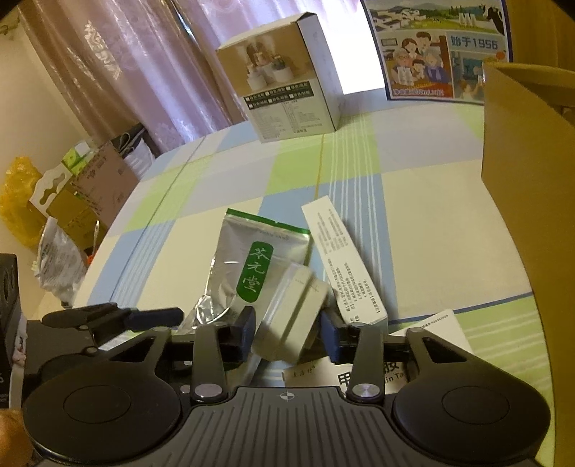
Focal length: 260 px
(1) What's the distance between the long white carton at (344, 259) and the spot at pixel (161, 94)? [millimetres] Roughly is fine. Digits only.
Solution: 1459
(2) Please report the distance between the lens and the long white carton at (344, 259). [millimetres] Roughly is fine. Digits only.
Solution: 183
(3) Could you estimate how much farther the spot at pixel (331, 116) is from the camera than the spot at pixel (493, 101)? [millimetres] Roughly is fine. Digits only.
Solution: 213
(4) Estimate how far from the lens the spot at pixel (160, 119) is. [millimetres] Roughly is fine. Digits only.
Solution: 1275
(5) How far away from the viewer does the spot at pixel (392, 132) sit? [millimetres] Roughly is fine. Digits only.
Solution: 321
